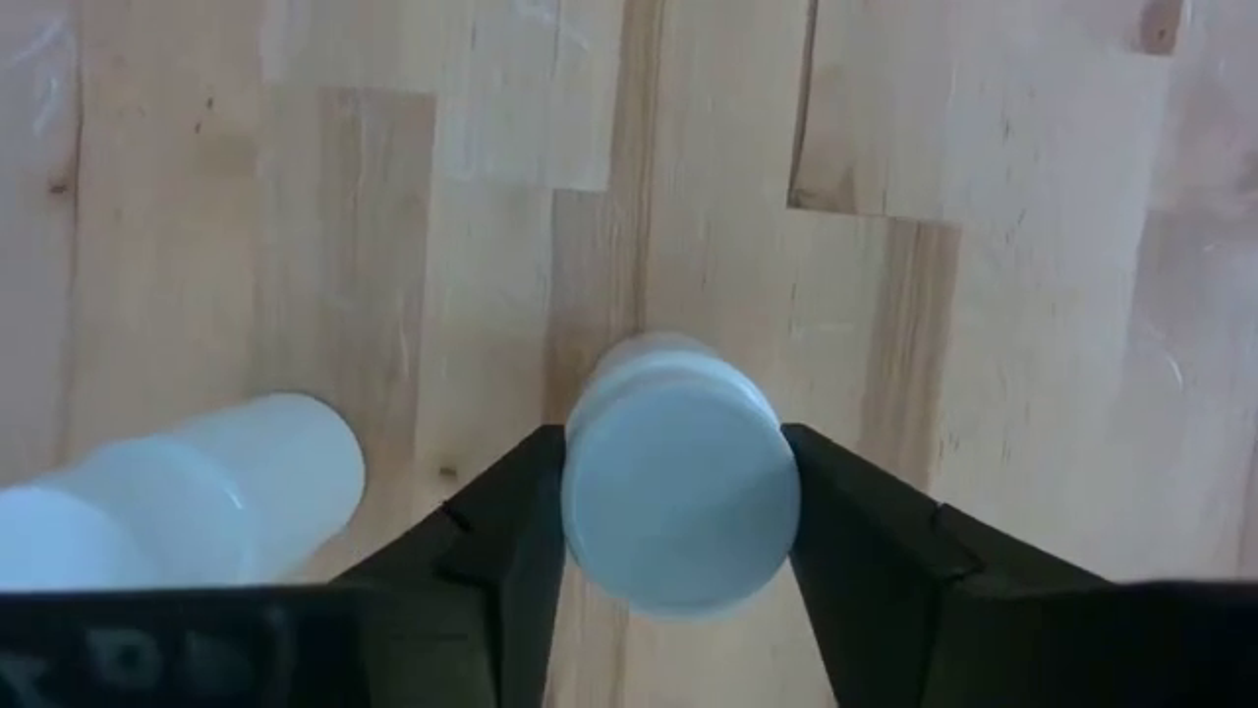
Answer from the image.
Q1. From the camera's viewpoint, should the round cap at (679,471) be moved right or left to close the sideways gap to the white bottle at (199,504)?
A1. left

Q2. Suppose the round cap at (679,471) is moved to where the white bottle at (199,504) now sits. Which way does it go in the image, left or right?
A2. left

